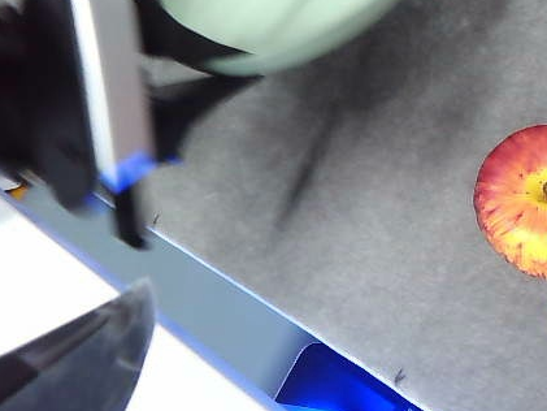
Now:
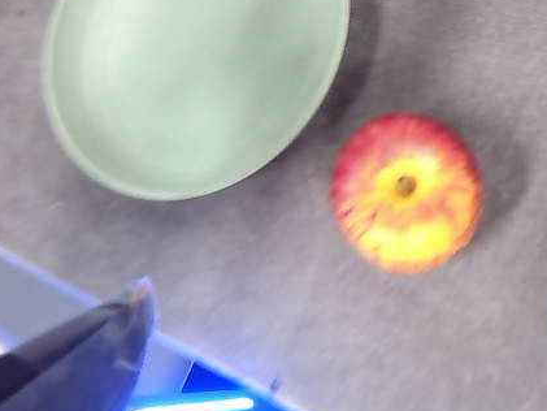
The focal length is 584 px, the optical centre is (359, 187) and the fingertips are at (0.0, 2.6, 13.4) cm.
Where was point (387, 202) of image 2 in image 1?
[533, 204]
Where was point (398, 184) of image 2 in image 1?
[544, 188]
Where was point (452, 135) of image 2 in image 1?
out of view
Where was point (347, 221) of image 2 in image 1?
[491, 219]
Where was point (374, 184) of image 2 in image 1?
[521, 186]
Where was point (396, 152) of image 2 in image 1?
[544, 159]
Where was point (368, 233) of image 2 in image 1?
[511, 232]
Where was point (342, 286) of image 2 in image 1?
[471, 290]
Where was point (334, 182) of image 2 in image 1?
[480, 183]
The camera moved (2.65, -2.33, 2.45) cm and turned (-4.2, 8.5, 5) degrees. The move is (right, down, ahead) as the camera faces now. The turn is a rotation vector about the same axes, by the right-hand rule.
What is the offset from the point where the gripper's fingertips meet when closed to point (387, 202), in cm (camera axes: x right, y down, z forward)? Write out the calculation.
In image 1: (533, 204)
Lens distortion: small
Without the rotation = (533, 204) rotated by (4.2, -8.5, -5) degrees = (441, 150)
Shift in x = 441 − 387 = 54 px
Pixels from centre = 441 − 359 = 82 px
Depth = (focal length × move right − pixels from centre × move ahead) / shift = (584 × 2.65 − 82 × 2.45) / 54 = (1547.6 − 200.9) / 54 = 1346.7 / 54 = 24.9 cm
Right of the camera = (x − centre x) × depth / focal length = (387 − 359) × 24.9 / 584 = 1.2 cm
Down from the camera = (y − centre y) × depth / focal length = (202 − 187) × 24.9 / 584 = 0.6 cm
Offset = (right, down, depth) − fingertips = (1.2, 0.6, 24.9) − (0.0, 2.6, 13.4) = (1.2, -2.0, 11.5) cm
Between the fingers? no
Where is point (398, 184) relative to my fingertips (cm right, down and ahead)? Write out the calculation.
In image 1: (544, 188)
Lens distortion: small
Without the rotation = (544, 188) rotated by (4.2, -8.5, -5) degrees = (450, 134)
Shift in x = 450 − 398 = 52 px
Pixels from centre = 450 − 359 = 91 px
Depth = (focal length × move right − pixels from centre × move ahead) / shift = (584 × 2.65 − 91 × 2.45) / 52 = (1547.6 − 222.95) / 52 = 1324.65 / 52 = 25.5 cm
Right of the camera = (x − centre x) × depth / focal length = (398 − 359) × 25.5 / 584 = 1.7 cm
Down from the camera = (y − centre y) × depth / focal length = (184 − 187) × 25.5 / 584 = -0.1 cm
Offset = (right, down, depth) − fingertips = (1.7, -0.1, 25.5) − (0.0, 2.6, 13.4) = (1.7, -2.7, 12.1) cm
Between the fingers? no
